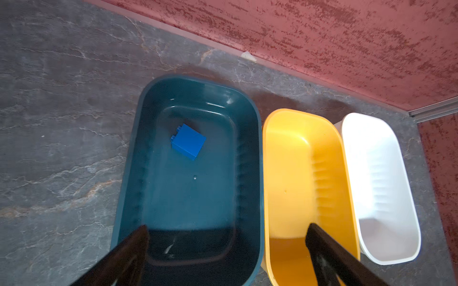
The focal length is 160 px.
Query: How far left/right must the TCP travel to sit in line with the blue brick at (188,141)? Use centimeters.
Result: left 5.3 centimeters
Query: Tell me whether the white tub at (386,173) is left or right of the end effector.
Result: right
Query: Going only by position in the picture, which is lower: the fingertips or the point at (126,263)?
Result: the point at (126,263)
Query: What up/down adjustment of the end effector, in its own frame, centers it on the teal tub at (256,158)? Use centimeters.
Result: down 3.5 centimeters
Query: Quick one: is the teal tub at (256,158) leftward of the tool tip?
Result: no
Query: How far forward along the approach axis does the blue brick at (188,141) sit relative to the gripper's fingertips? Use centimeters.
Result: roughly 14.5 centimeters
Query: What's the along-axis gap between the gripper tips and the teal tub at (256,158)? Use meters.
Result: roughly 0.134 meters
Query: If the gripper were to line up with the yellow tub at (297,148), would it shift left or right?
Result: right
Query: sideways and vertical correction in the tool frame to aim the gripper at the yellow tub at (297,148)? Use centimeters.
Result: right 14.6 centimeters, then down 7.1 centimeters
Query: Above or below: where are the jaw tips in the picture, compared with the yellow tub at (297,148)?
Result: below
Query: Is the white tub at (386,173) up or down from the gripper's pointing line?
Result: down
